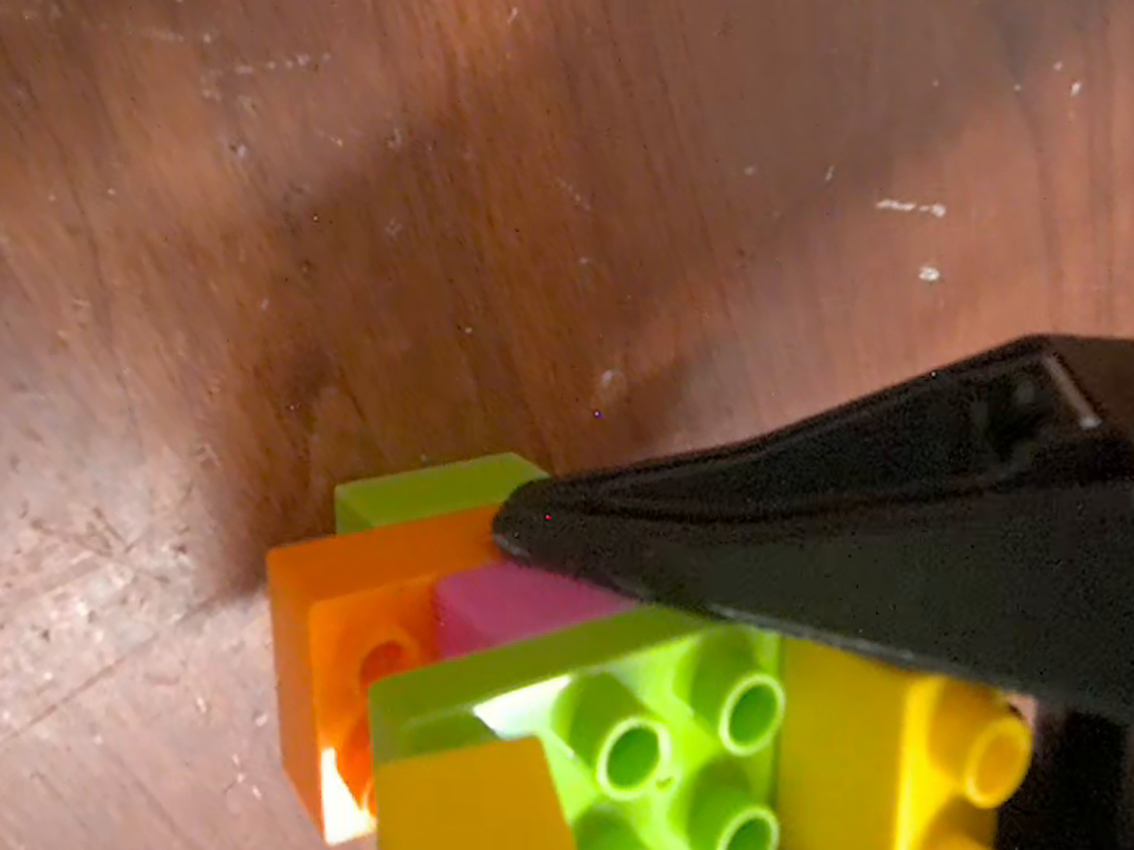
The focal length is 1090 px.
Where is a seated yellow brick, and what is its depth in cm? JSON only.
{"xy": [906, 751], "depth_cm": 12.3}
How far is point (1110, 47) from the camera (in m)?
0.21
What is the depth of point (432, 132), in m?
0.16
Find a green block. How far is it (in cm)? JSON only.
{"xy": [646, 691], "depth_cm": 13.0}
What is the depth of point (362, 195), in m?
0.16
